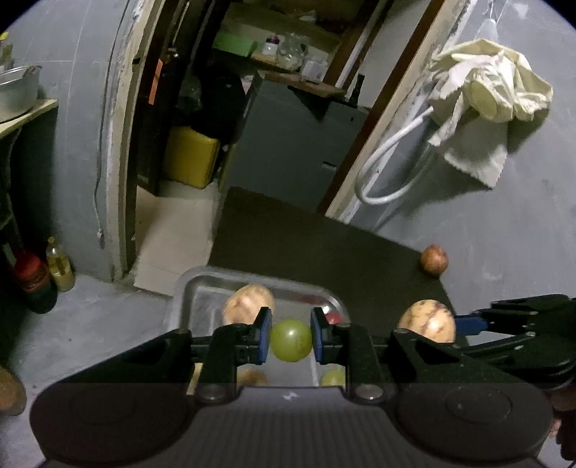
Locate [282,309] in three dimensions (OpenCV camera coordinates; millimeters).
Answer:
(-10, 71, 317)

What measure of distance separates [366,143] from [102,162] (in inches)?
31.86

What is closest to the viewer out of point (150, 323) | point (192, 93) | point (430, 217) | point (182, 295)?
point (182, 295)

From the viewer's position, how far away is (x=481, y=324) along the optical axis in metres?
0.185

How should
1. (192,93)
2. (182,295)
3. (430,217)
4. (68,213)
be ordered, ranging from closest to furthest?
(182,295) → (430,217) → (68,213) → (192,93)

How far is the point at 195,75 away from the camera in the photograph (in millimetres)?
1260

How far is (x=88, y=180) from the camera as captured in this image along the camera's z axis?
65.4 centimetres

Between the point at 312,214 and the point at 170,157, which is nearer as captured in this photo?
the point at 312,214

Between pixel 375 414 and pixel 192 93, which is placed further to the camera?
pixel 192 93

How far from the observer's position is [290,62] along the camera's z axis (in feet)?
4.961

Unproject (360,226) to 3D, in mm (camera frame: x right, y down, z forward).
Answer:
(229, -78, 864)

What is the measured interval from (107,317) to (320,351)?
1109mm

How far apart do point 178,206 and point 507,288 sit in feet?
5.203

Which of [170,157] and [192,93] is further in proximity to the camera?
[170,157]

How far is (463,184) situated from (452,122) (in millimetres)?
179

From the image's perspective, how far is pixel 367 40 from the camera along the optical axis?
131.8cm

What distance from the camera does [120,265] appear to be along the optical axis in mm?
938

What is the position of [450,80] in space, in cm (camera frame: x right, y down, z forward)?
(31.8, -33.9, 38.3)

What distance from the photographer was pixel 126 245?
0.948m

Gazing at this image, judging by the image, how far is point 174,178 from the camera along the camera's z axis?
1604 millimetres

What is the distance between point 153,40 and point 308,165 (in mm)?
808

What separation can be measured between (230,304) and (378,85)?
4.250ft

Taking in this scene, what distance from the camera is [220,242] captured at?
35.7cm
